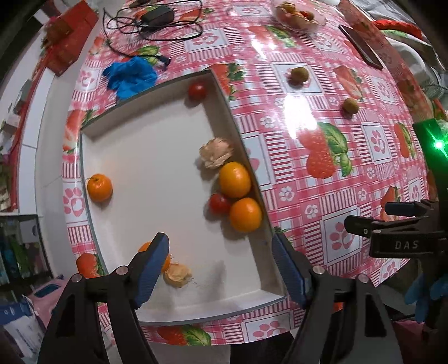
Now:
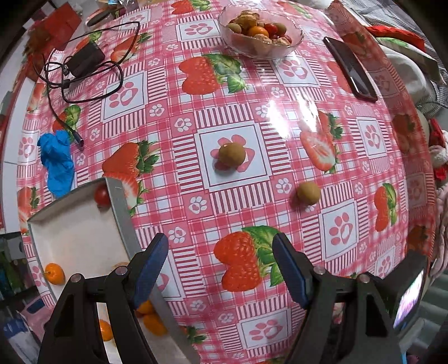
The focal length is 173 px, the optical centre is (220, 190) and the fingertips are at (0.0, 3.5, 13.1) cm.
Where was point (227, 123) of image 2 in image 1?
[290, 61]
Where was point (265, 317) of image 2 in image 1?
[341, 214]
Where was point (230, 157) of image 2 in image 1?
[301, 75]
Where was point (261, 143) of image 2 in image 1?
[313, 75]
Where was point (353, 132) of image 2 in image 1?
[369, 83]
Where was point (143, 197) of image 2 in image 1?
[235, 95]
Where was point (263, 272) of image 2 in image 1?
[335, 161]
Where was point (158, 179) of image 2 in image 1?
[247, 85]
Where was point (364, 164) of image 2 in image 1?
[381, 104]
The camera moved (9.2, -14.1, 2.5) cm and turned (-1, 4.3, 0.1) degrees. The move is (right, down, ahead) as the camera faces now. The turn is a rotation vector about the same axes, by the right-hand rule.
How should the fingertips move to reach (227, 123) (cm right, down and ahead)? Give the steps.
Match in image 1: (290, 61)
Lens distortion: too large to triangulate
Depth by eye ≈ 19.0 cm
Right of the camera ≈ 0.8 cm
Down from the camera ≈ -7.8 cm
From the fingertips = (right, down, depth) − fingertips = (0.8, -7.8, 19.0) − (0.0, 3.5, 13.1) = (0.8, -11.3, 5.9) cm
Between the fingers? no
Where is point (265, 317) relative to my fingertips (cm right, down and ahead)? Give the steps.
Match in image 1: (341, 214)
Lens distortion: too large to triangulate
Depth by eye ≈ 18.0 cm
Right of the camera ≈ 5.9 cm
Down from the camera ≈ 16.8 cm
From the fingertips = (right, down, depth) − fingertips = (5.9, 16.8, 18.0) − (0.0, 3.5, 13.1) = (5.9, 13.3, 4.9) cm
Between the fingers? no
